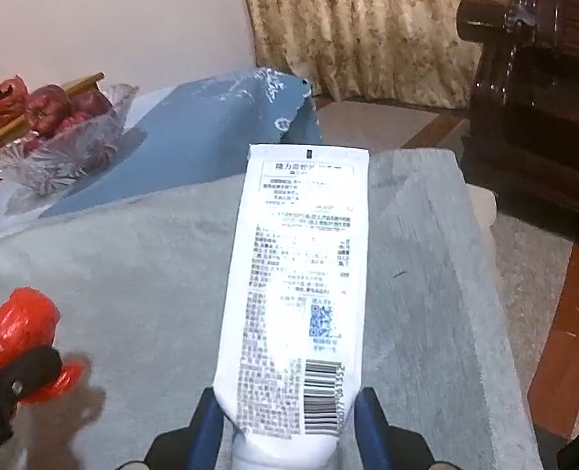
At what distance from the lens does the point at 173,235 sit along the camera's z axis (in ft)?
0.984

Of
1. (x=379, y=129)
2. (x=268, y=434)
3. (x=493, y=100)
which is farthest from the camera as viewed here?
(x=379, y=129)

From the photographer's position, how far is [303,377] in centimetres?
11.4

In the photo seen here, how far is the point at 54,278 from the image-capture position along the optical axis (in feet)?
1.019

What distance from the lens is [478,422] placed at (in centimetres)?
12.7

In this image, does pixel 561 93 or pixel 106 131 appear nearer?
pixel 106 131

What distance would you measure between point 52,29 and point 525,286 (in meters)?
1.930

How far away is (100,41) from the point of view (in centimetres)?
151.2

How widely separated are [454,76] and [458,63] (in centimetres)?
7.4

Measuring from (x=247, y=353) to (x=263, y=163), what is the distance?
73 mm

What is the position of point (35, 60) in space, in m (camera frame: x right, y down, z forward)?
(-1.037, -0.782, 1.295)

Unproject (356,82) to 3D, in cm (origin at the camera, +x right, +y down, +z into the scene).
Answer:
(35.4, -83.6, 201.3)

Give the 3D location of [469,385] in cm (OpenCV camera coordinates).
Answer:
(7.4, 5.9, 14.1)

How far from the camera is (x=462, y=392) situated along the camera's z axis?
0.141 meters

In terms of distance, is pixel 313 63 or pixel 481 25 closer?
pixel 481 25

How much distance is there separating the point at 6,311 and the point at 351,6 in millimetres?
2064

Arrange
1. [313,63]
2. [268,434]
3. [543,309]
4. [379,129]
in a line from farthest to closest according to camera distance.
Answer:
[313,63], [379,129], [543,309], [268,434]

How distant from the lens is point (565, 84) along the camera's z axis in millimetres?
1024

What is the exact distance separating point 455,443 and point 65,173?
53.8 centimetres

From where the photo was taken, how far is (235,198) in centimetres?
31.3

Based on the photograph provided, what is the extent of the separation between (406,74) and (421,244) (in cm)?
188.5

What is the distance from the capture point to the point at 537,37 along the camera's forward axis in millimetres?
1099

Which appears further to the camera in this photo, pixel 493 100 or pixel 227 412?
pixel 493 100
